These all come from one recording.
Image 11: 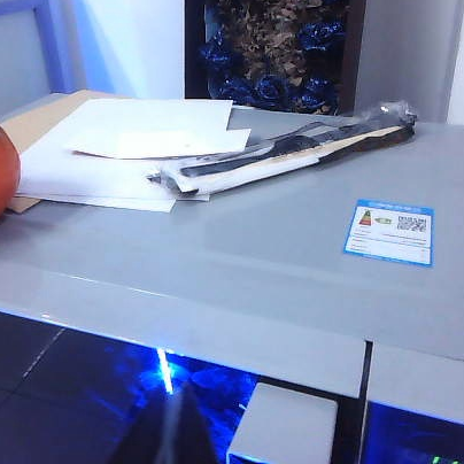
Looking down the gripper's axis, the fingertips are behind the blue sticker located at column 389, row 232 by 17.9 centimetres.
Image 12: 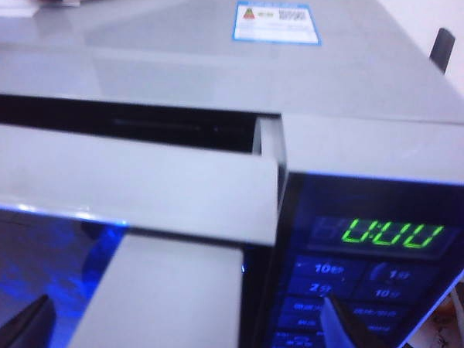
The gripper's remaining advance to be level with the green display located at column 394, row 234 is 3.1 centimetres.
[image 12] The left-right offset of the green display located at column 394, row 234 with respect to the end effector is 6.9 centimetres to the right.
